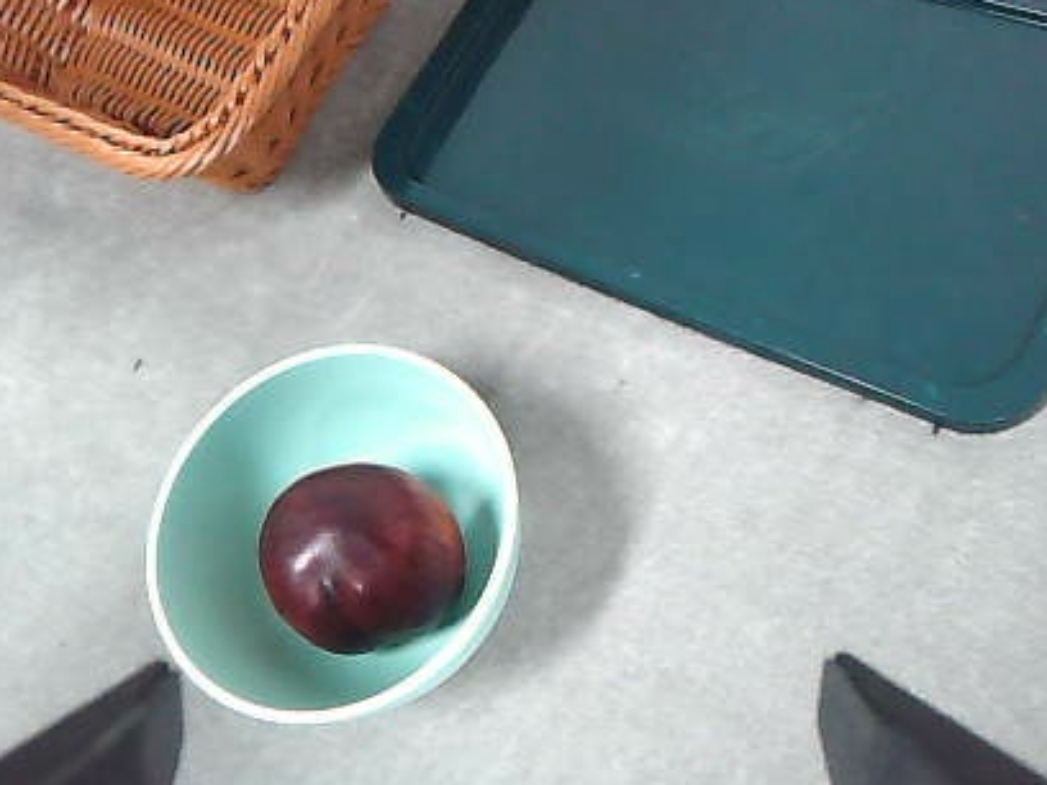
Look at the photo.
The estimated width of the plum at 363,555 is 62 mm.
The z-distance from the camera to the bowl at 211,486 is 381 mm.
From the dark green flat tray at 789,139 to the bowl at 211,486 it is 237 mm.
